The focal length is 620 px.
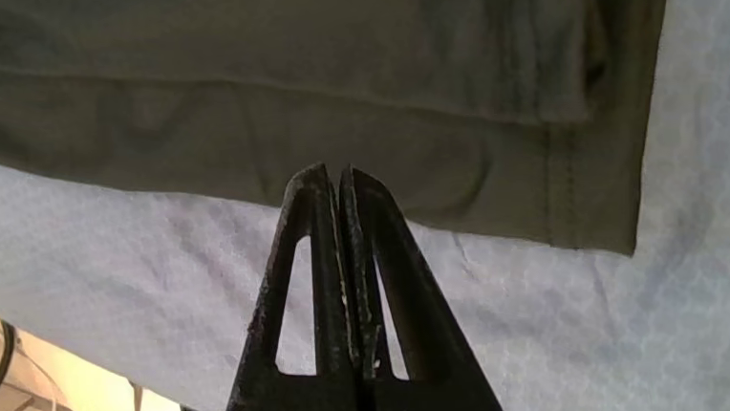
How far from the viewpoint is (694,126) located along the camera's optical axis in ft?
0.572

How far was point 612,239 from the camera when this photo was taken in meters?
0.171

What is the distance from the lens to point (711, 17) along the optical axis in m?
0.163

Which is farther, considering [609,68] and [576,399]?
[576,399]

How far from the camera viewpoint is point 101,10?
212 millimetres

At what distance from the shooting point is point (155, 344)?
1.016 ft

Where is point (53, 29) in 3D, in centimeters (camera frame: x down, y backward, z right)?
(-6.9, -22.4, -12.1)

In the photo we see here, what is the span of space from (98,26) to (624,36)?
0.172m

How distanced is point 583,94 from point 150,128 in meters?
0.157

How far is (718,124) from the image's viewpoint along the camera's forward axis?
6.76 inches

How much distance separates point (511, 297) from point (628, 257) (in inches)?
1.52

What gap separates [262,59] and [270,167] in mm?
38

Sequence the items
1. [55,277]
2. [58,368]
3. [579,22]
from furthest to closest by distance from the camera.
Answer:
[58,368], [55,277], [579,22]

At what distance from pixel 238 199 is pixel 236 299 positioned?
59 mm

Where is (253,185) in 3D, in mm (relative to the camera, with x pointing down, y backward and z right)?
(-7, -219, -40)

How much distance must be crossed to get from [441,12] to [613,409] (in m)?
0.143

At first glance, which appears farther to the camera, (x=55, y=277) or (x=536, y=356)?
(x=55, y=277)

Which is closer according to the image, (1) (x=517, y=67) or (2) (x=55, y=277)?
(1) (x=517, y=67)

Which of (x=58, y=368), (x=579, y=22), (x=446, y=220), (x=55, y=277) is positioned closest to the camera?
(x=579, y=22)

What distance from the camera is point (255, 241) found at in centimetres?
24.7

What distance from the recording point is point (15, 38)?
9.40 inches

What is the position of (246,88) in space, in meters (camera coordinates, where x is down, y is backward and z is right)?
(-0.041, -0.209, -0.041)

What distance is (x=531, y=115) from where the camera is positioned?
0.507ft
